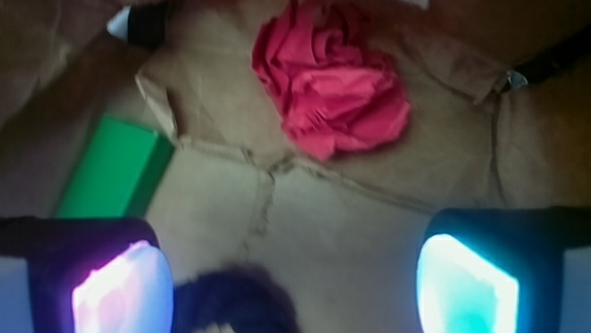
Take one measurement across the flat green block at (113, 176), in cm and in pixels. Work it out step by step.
Actual size ≈ 3.3 cm
Opposite edges: (80, 161), (152, 195)
Apparent size = √((152 - 80)² + (195 - 161)²) = 80 px
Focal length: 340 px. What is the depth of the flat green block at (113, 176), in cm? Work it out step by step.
Depth = focal length × actual size / apparent size = 340 × 3.3 / 80 = 14.0 cm
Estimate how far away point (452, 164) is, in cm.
12.9
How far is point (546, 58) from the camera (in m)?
0.10
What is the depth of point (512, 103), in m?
0.12
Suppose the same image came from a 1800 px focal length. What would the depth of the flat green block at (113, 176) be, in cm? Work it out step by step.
Depth = focal length × actual size / apparent size = 1800 × 3.3 / 80 = 74.2 cm
